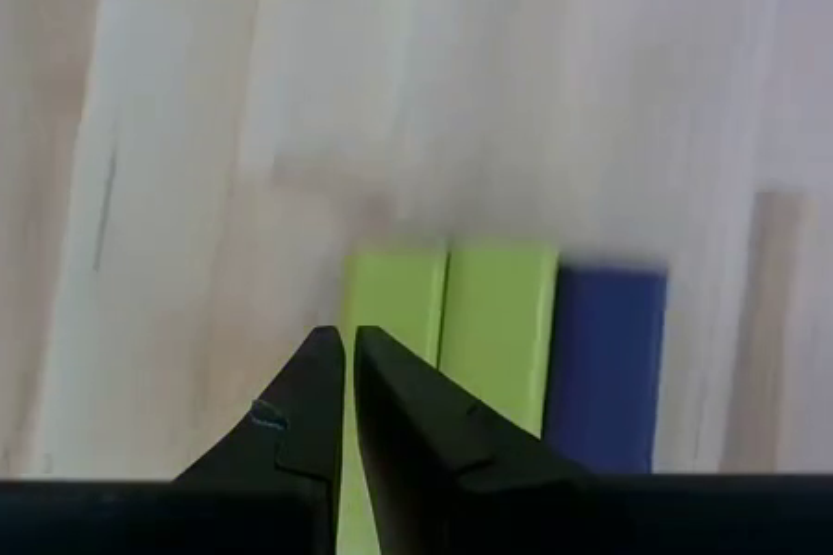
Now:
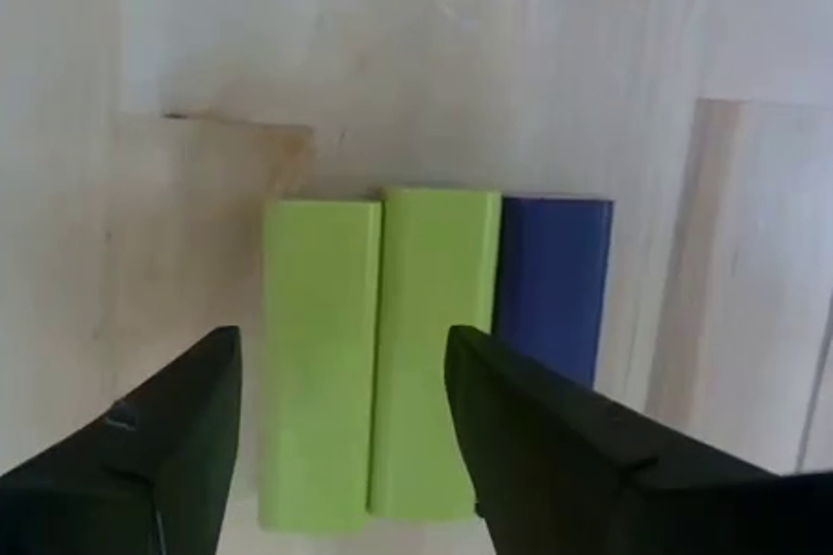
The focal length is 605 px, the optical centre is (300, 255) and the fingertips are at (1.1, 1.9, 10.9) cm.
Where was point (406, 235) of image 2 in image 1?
[468, 285]
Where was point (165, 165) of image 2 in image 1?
[270, 213]
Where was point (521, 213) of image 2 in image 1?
[574, 282]
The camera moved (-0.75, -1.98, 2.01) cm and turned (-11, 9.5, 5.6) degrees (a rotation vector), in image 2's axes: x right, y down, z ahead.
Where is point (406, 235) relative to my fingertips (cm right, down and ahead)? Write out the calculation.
Match in image 1: (468, 285)
Lens distortion: small
Without the rotation = (468, 285) rotated by (11, -9.5, -5.6) degrees = (361, 158)
Disparity in y = 158 - 235 = -77 px
Pixels from centre = 158 - 255 = -97 px
Depth = (focal length * move down - pixels from centre * move ahead) / disparity = (605 * (-1.98) - (-97) * 2.01) / (-77) = (-1197.9 - (-194.97)) / (-77) = -1002.93 / (-77) = 13.0 cm
Right of the camera = (x - centre x) * depth / focal length = (406 - 300) * 13.0 / 605 = 2.3 cm
Down from the camera = (y - centre y) * depth / focal length = (235 - 255) * 13.0 / 605 = -0.4 cm
From the fingertips = (right, down, depth) - fingertips = (2.3, -0.4, 13.0) - (1.1, 1.9, 10.9) = (1.2, -2.3, 2.1) cm
Between the fingers? no
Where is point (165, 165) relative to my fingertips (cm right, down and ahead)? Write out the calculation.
Match in image 1: (270, 213)
Lens distortion: small
Without the rotation = (270, 213) rotated by (11, -9.5, -5.6) degrees = (155, 99)
Disparity in y = 99 - 165 = -66 px
Pixels from centre = 99 - 255 = -156 px
Depth = (focal length * move down - pixels from centre * move ahead) / disparity = (605 * (-1.98) - (-156) * 2.01) / (-66) = (-1197.9 - (-313.56)) / (-66) = -884.34 / (-66) = 13.4 cm
Right of the camera = (x - centre x) * depth / focal length = (165 - 300) * 13.4 / 605 = -3.0 cm
Down from the camera = (y - centre y) * depth / focal length = (165 - 255) * 13.4 / 605 = -2.0 cm
From the fingertips = (right, down, depth) - fingertips = (-3.0, -2.0, 13.4) - (1.1, 1.9, 10.9) = (-4.1, -3.9, 2.5) cm
Between the fingers? no
